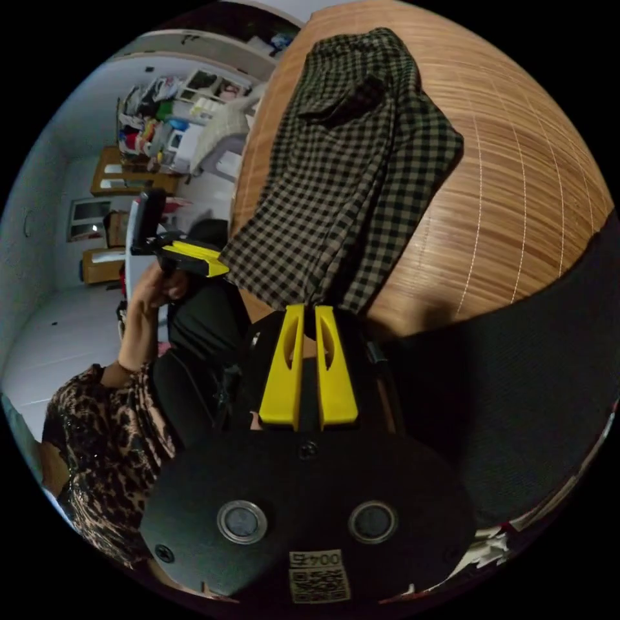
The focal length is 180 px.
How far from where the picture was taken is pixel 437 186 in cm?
16.3

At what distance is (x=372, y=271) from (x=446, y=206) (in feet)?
0.439

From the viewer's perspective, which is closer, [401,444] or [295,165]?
[401,444]

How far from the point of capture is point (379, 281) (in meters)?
0.223

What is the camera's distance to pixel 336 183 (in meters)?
0.230

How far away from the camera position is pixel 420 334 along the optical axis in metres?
0.211

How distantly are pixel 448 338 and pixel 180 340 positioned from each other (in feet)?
1.631

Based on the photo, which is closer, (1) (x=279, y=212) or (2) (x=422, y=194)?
(2) (x=422, y=194)

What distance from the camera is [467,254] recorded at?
0.535ft

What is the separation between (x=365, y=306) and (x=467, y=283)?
14.3 cm

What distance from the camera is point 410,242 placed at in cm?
20.4

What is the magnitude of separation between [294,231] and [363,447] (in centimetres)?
28.9

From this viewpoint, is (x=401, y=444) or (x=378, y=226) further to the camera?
(x=378, y=226)

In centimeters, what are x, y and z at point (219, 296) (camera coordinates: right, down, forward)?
(-23.4, -4.6, 42.7)

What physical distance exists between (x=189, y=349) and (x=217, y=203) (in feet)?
7.716

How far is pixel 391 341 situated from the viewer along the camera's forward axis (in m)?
0.228

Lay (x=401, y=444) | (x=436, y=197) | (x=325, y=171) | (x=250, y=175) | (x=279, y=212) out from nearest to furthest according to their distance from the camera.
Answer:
(x=401, y=444) → (x=436, y=197) → (x=325, y=171) → (x=279, y=212) → (x=250, y=175)

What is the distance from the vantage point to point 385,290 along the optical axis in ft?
0.773

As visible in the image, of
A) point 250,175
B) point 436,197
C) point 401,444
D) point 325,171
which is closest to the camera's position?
point 401,444

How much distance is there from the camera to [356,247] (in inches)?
8.76

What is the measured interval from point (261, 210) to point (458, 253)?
32.3 cm

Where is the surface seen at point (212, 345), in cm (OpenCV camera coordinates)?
(-22.9, 7.1, 38.3)

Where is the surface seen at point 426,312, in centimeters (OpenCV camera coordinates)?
(15.1, -0.3, 20.8)
